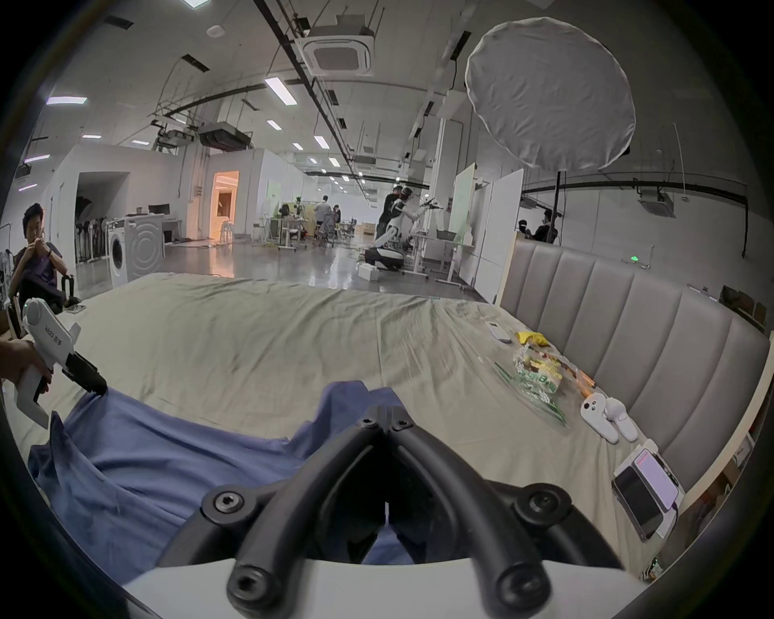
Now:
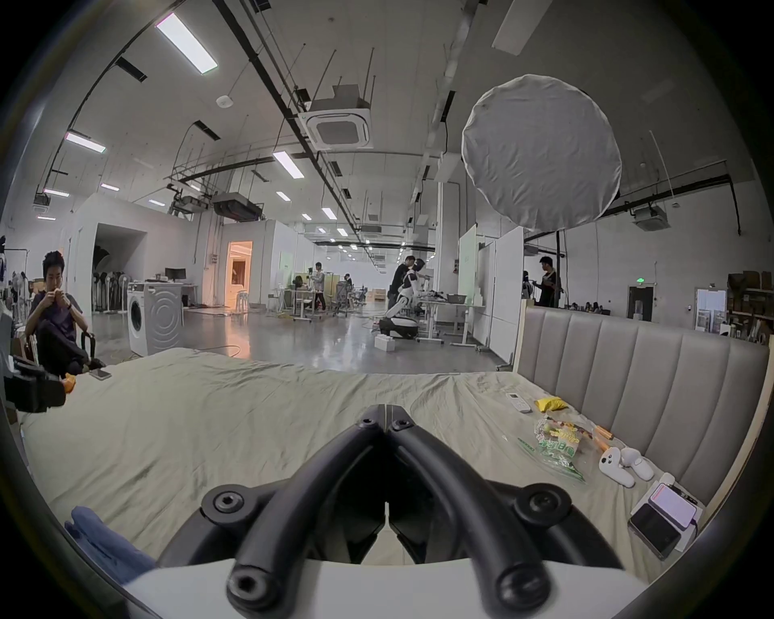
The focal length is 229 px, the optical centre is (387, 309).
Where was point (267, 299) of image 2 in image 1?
[252, 228]
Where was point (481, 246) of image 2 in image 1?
[478, 186]
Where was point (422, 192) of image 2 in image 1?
[422, 128]
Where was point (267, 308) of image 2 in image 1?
[252, 238]
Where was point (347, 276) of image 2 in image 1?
[336, 207]
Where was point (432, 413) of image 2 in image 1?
[404, 328]
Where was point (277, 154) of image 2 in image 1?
[269, 80]
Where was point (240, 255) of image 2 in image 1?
[226, 186]
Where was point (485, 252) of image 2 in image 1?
[481, 193]
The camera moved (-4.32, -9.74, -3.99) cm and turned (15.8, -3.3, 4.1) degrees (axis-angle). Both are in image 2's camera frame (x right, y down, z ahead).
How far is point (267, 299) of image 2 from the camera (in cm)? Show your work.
Same point in image 1: (252, 228)
Lens distortion: too large to triangulate
Depth ≈ 649.3 cm
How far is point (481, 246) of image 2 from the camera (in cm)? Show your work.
Same point in image 1: (478, 186)
Lens distortion: too large to triangulate
Depth ≈ 411.9 cm
